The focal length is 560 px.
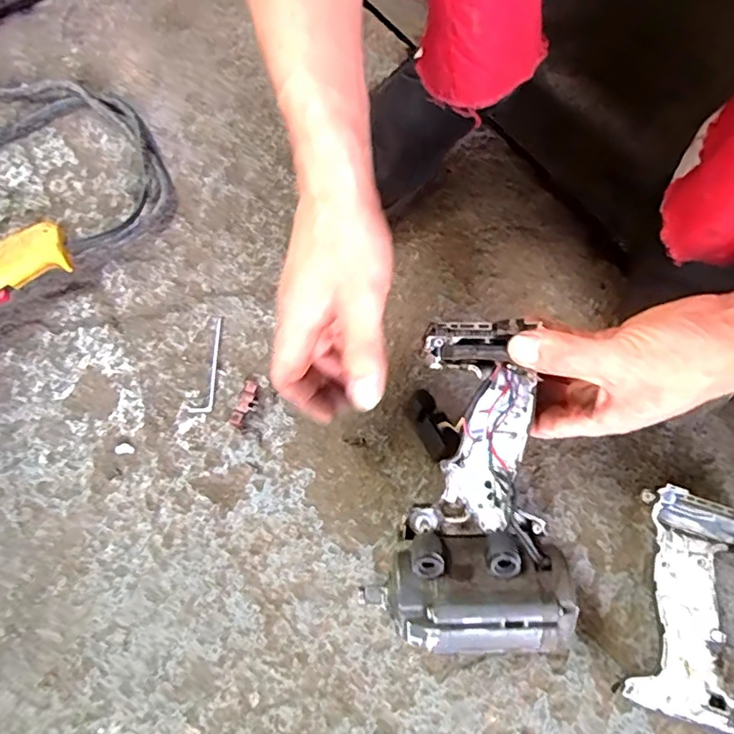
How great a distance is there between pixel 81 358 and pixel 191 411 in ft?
0.378

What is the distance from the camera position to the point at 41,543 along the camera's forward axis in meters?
0.437

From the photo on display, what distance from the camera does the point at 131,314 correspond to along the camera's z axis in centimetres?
49.9

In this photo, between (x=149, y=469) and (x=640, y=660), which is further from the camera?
(x=149, y=469)

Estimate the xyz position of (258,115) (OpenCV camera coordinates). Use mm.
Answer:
(-110, -255, 565)

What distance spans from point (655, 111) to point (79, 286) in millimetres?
589

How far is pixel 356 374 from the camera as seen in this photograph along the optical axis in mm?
326

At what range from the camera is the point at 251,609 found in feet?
1.353

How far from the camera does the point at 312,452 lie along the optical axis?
0.451 metres

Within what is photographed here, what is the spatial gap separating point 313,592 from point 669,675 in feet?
0.820

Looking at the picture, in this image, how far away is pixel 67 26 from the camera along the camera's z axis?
24.50 inches

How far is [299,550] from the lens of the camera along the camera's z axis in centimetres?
42.5

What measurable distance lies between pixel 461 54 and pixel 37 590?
492 millimetres

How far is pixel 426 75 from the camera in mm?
408

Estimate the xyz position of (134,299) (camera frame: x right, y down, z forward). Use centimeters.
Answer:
(-21.0, -6.1, 50.3)

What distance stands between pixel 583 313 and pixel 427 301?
13.6 cm

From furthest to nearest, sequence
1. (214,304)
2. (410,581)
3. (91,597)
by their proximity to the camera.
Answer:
(214,304) → (91,597) → (410,581)

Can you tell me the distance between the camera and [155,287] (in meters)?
0.506

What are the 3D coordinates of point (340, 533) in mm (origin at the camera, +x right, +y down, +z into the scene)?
(-21, 129, 429)

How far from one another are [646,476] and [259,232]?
39.4 centimetres

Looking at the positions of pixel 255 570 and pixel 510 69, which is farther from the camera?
pixel 255 570

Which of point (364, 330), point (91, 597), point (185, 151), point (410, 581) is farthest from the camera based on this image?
point (185, 151)
